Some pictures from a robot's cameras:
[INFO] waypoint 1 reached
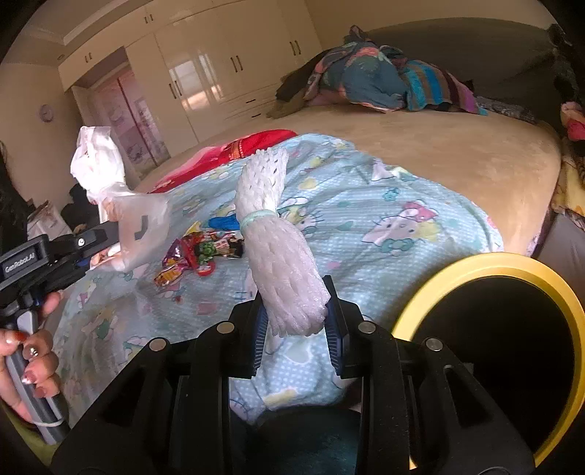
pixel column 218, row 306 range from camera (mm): 273
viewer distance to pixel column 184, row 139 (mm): 2421
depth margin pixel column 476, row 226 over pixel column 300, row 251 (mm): 158
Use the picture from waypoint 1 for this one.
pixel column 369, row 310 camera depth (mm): 219
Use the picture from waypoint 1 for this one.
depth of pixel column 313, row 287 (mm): 94
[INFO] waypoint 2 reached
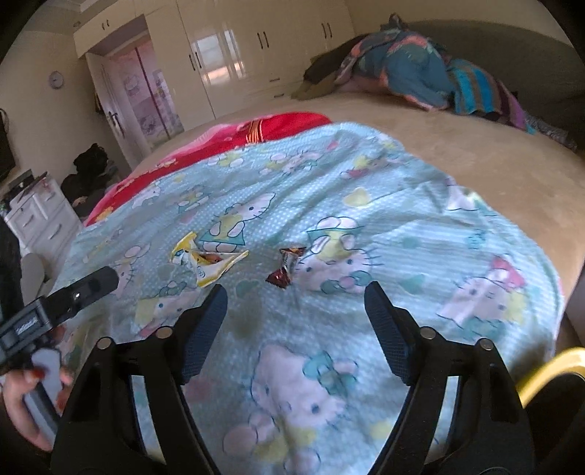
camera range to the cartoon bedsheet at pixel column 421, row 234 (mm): 227
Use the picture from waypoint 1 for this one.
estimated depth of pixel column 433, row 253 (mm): 240
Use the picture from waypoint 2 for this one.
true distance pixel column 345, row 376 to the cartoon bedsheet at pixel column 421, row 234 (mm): 173
